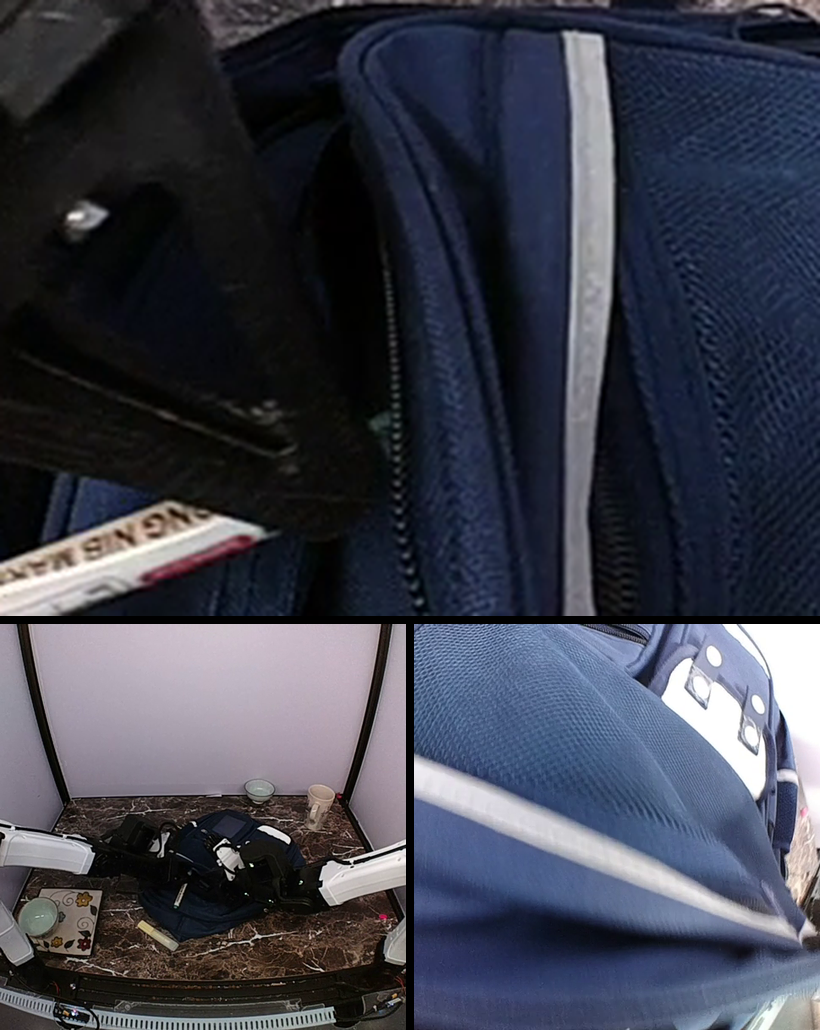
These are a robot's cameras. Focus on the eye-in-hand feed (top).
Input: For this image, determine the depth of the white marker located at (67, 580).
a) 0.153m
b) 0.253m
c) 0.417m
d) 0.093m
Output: a
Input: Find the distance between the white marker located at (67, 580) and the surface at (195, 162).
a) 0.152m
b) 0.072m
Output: b
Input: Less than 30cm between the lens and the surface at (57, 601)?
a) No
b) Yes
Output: b
